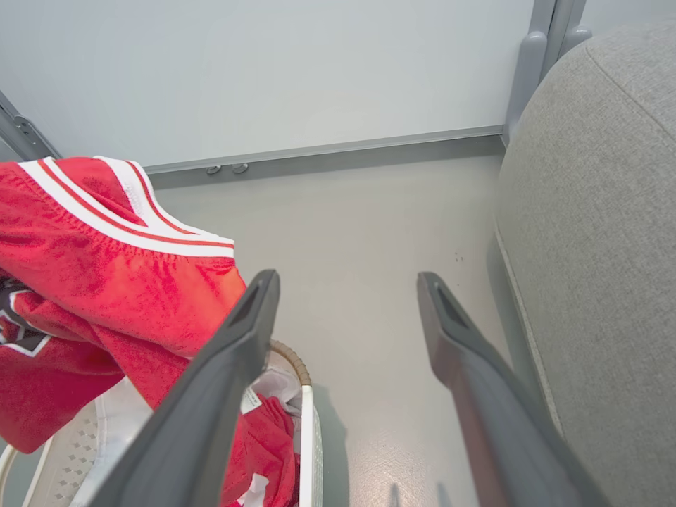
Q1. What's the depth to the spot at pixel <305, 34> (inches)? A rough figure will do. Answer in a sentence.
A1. The spot at pixel <305, 34> sits about 23 in away.

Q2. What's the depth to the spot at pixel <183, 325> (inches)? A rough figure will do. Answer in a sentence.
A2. The spot at pixel <183, 325> sits about 7 in away.

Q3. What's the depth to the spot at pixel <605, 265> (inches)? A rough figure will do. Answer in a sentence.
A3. The spot at pixel <605, 265> sits about 9 in away.

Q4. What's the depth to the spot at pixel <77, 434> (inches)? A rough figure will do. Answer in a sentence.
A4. The spot at pixel <77, 434> sits about 14 in away.

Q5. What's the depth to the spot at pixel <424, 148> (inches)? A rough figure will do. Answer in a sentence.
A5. The spot at pixel <424, 148> sits about 32 in away.

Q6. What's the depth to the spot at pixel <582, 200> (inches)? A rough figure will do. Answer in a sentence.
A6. The spot at pixel <582, 200> sits about 10 in away.

